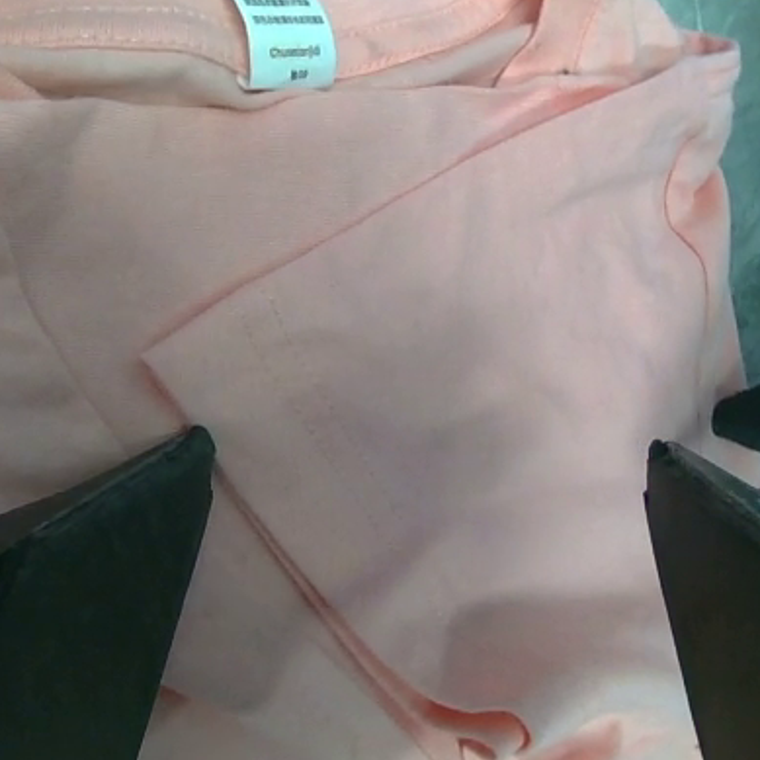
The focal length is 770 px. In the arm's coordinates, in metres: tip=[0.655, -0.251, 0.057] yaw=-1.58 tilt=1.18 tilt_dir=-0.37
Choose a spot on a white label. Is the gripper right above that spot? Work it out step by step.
White label: pixel (282, 10)
Going straight down, the gripper lands at: (343, 456)
Gap right in the picture ≈ -0.027 m
Gap up in the picture ≈ 0.093 m
Picture right, in the arm's axes = (cos(yaw), sin(yaw)) = (cos(-1.58), sin(-1.58)) = (-0.009, -1.000)
Picture up, in the arm's axes = (-sin(yaw), cos(yaw)) = (1.000, -0.009)
Move = gap right * picture right + gap up * picture up = -0.027 * (-0.009, -1.000) + 0.093 * (1.000, -0.009) = (0.093, 0.026) m
Goal = tip + move = (0.655, -0.251) + (0.093, 0.026) = (0.748, -0.225) m
Distance to move = sqrt(0.093^2 + 0.026^2) = 0.097 m
Lined up (within 0.02 m)? 0.097 >= 0.02, so no
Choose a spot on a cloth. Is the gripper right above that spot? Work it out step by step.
Cloth: pixel (428, 284)
Going straight down, the gripper lands at: (343, 456)
Gap right in the picture ≈ 0.020 m
Gap up in the picture ≈ 0.042 m
Picture right, in the arm's axes = (cos(yaw), sin(yaw)) = (cos(-1.58), sin(-1.58)) = (-0.009, -1.000)
Picture up, in the arm's axes = (-sin(yaw), cos(yaw)) = (1.000, -0.009)
Move = gap right * picture right + gap up * picture up = 0.020 * (-0.009, -1.000) + 0.042 * (1.000, -0.009) = (0.042, -0.020) m
Goal = tip + move = (0.655, -0.251) + (0.042, -0.020) = (0.697, -0.271) m
Distance to move = sqrt(0.042^2 + (-0.020)^2) = 0.047 m
Lined up (within 0.02 m)? 0.047 >= 0.02, so no
